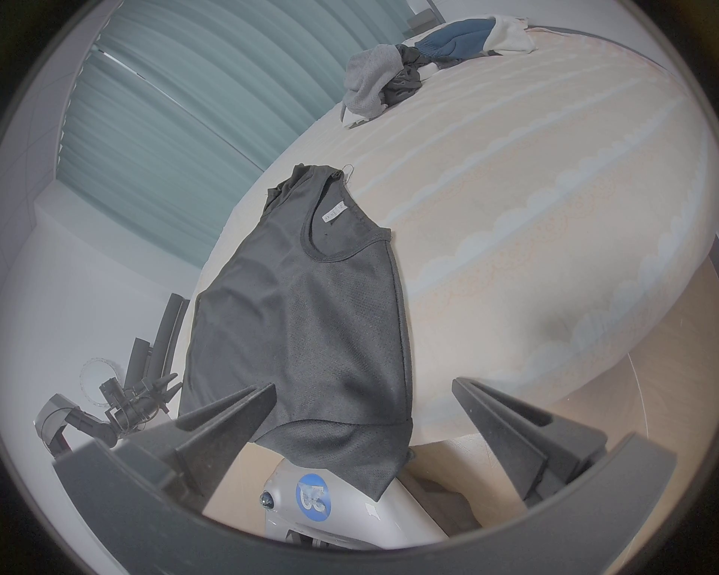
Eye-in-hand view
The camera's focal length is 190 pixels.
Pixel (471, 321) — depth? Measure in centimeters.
10 centimeters.
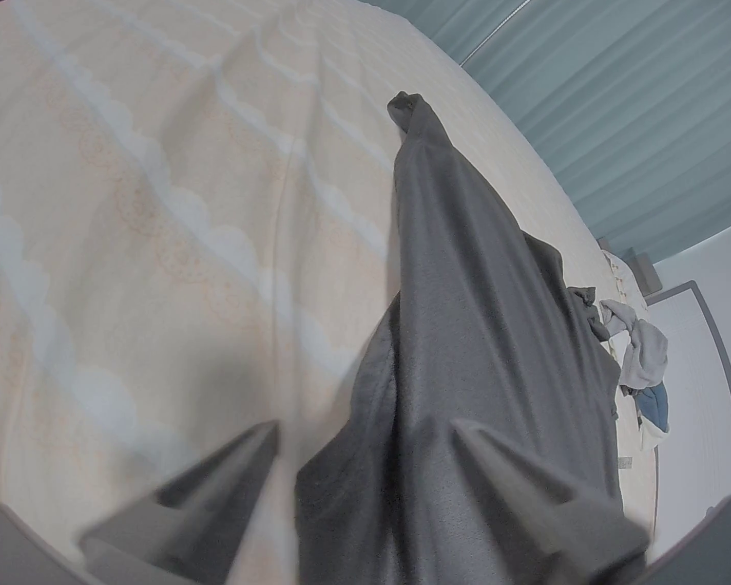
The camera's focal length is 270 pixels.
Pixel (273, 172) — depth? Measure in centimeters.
14 centimeters.
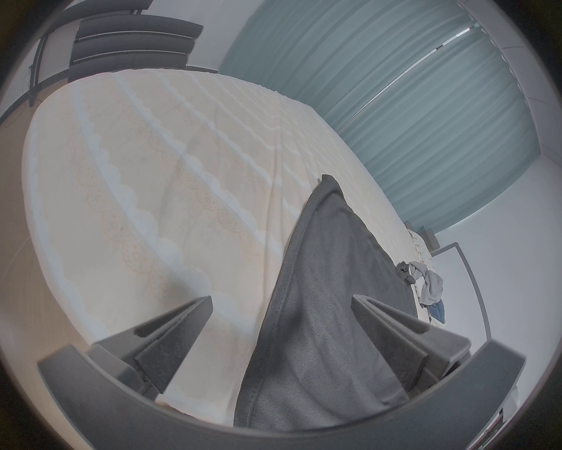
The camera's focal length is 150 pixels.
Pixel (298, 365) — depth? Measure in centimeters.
11 centimeters.
